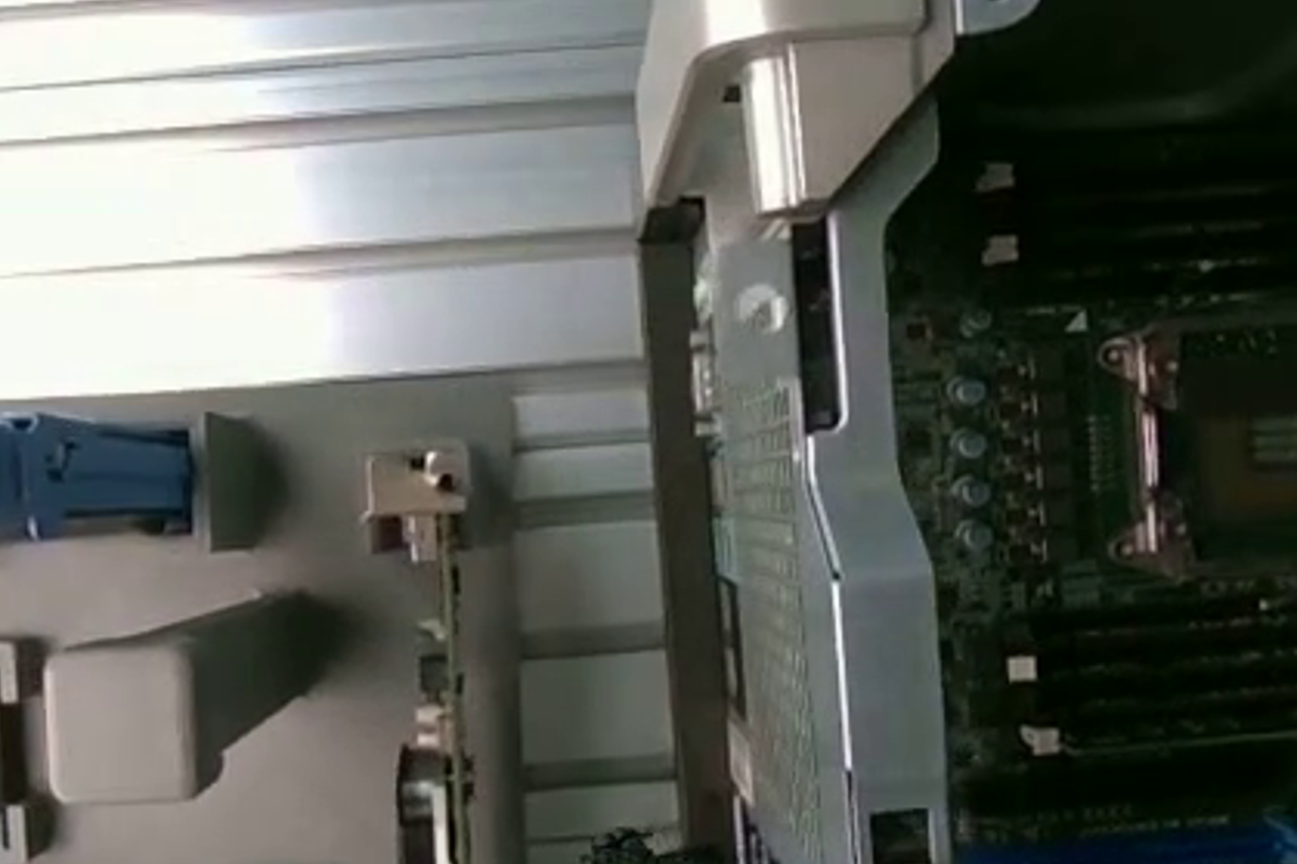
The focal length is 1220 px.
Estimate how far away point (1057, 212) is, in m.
0.35
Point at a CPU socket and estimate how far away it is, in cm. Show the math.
Pixel: (1276, 425)
Edge pixels: (1258, 316), (1278, 563)
Size in pixels = sqrt((1278 - 1258)^2 + (563 - 316)^2) = 248 px
True size ≈ 7.2 cm
Distance = focal length * true size / size in pixels = 1220 * 7.2 / 248 = 35.4 cm
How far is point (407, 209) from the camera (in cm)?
36.4
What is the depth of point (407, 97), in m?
0.36
